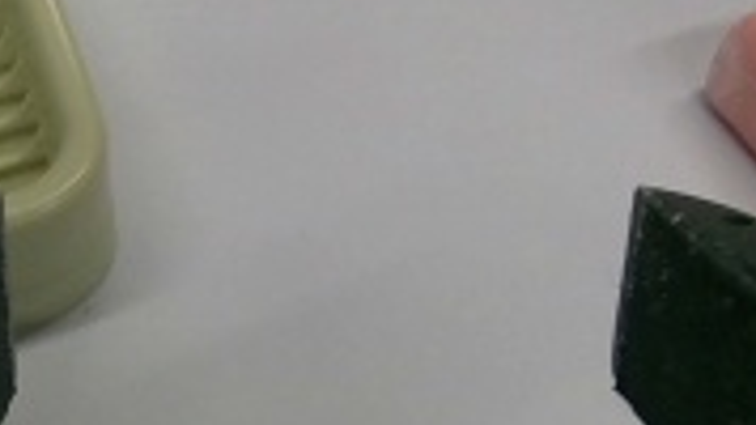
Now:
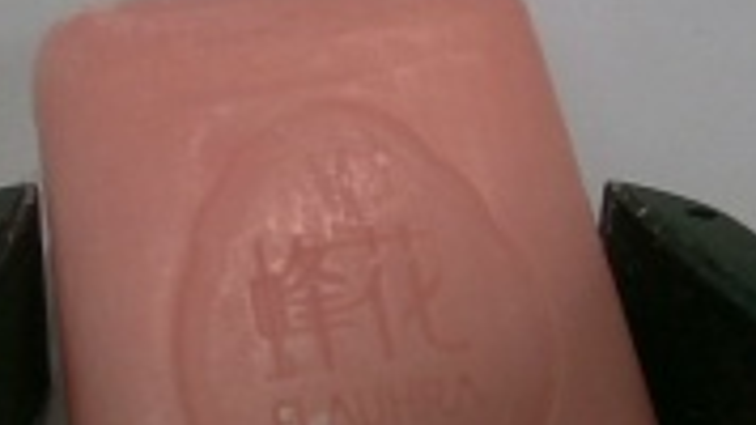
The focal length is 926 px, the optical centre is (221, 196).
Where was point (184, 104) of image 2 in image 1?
out of view
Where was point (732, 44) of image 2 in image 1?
out of view
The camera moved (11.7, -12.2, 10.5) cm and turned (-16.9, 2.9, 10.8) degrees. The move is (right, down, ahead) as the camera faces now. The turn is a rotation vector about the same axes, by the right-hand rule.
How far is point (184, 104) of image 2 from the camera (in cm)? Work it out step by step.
In image 1: out of view, so can't triangulate
Depth ≈ 7.8 cm
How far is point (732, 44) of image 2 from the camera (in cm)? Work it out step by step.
In image 1: out of view, so can't triangulate
Depth ≈ 12.6 cm
